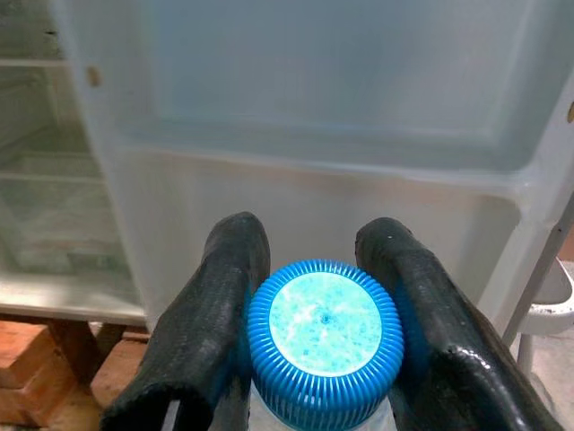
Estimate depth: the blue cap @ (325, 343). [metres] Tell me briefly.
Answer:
Around 0.066 m.
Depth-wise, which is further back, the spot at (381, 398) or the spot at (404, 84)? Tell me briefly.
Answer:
The spot at (404, 84).
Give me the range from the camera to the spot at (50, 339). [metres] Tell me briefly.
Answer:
Depth: 0.702 m.
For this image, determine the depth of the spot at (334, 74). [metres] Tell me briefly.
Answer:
Looks like 0.288 m.
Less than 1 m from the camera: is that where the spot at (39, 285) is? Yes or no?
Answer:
yes
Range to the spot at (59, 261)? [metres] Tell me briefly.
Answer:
0.721 m, roughly.
